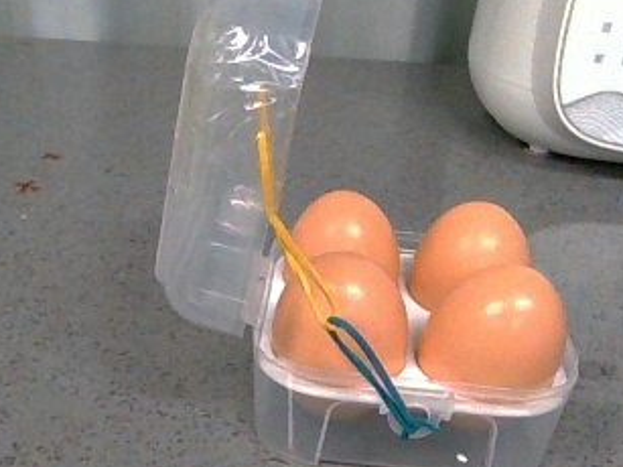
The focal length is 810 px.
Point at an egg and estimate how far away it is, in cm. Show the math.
Pixel: (473, 238)
Edge pixels: (410, 273), (519, 223)
Size in pixels = √((519 - 410)² + (273 - 223)²) = 120 px
True size ≈ 4.0 cm
Depth = focal length × true size / size in pixels = 810 × 4.0 / 120 = 27.0 cm
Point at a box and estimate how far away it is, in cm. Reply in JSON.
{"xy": [248, 55], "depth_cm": 19.2}
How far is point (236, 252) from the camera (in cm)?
22.5
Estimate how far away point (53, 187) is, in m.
0.43
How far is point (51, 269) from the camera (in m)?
0.35
